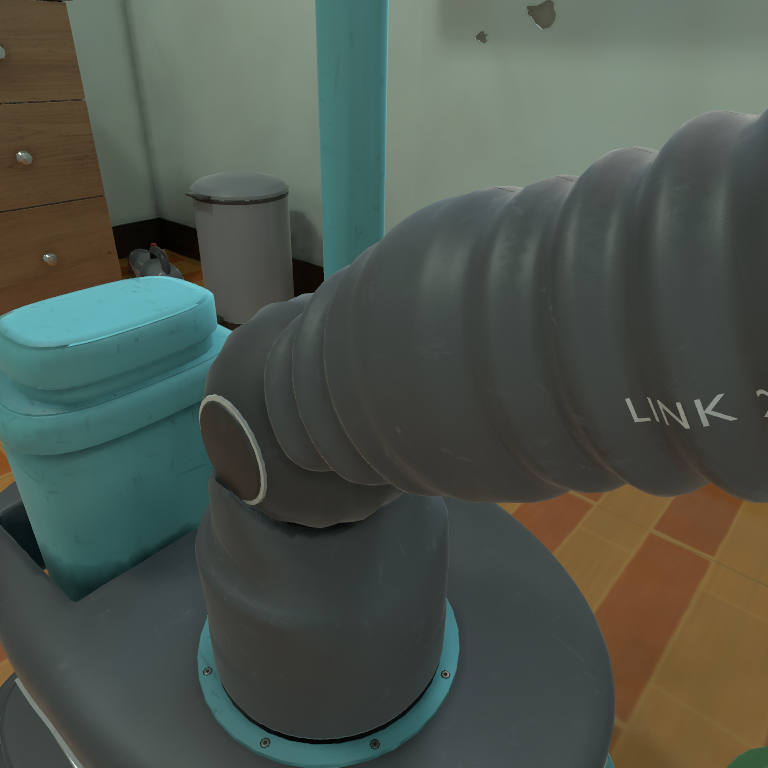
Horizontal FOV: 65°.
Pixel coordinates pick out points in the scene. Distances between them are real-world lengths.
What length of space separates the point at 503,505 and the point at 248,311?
89.7 cm

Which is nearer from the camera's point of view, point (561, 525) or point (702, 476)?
point (702, 476)

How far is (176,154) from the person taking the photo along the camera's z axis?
200.6cm

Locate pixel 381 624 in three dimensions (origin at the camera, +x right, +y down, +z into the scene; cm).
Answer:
(-0.1, 12.9, 32.2)

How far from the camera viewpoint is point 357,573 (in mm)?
319

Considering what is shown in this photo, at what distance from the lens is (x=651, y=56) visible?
3.364 ft

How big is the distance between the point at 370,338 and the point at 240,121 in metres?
1.779

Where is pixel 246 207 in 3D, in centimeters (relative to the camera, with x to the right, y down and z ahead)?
(-33.6, -43.2, 146.3)

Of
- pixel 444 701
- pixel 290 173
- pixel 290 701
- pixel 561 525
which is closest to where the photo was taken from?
pixel 290 701

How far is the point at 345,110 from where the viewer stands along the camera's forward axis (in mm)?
409

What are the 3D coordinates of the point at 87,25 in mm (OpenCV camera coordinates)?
(-905, -1094, 1826)

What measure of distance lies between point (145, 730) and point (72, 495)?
16.8cm

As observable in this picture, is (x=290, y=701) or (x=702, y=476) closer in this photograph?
(x=702, y=476)

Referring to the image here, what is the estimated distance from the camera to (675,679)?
2.437ft

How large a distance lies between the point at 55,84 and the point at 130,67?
0.652m

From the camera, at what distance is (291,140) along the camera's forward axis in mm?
1642

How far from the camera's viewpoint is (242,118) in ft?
5.694

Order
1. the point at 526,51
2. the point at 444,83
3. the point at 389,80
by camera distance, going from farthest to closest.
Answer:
the point at 389,80 → the point at 444,83 → the point at 526,51

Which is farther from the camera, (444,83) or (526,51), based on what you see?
(444,83)

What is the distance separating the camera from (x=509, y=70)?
1.190 metres

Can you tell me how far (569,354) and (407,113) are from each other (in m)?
1.379

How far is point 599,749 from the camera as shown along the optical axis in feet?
1.176

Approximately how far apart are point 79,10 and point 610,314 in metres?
2.216
